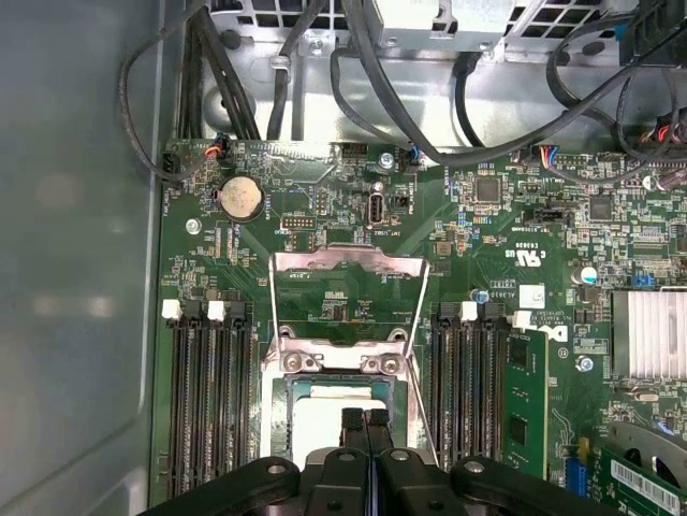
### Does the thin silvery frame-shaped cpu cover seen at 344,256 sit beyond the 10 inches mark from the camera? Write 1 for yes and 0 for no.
0

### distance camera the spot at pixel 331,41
22.7 centimetres

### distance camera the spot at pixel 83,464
15.2 centimetres

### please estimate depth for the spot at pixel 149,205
20.2 centimetres

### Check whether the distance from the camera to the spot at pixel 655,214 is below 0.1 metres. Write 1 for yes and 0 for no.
0

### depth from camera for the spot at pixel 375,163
21.3 centimetres

